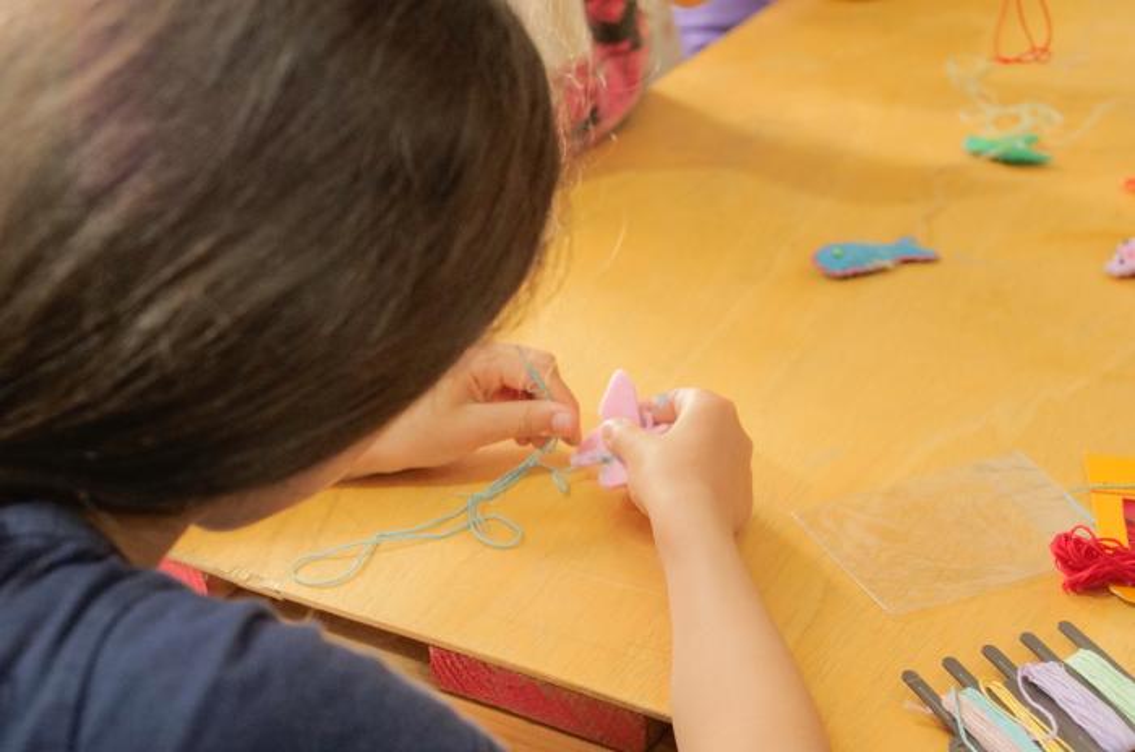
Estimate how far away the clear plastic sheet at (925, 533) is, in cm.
92.1
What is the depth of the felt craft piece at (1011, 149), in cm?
139.8
